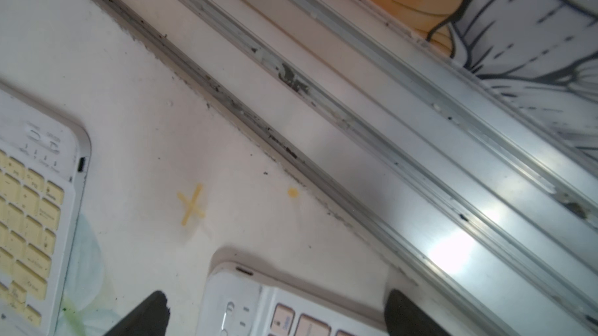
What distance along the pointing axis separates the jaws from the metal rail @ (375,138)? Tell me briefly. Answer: Around 3.9 cm forward.
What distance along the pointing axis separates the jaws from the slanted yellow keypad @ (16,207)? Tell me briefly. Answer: Around 6.3 cm forward.
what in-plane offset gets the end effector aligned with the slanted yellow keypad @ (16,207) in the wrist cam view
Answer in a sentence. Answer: The move is 18.0 cm left and 0.1 cm up.
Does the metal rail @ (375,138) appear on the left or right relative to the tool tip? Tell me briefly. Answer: Right.
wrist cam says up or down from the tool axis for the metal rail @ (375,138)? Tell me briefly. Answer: Up, in the image.
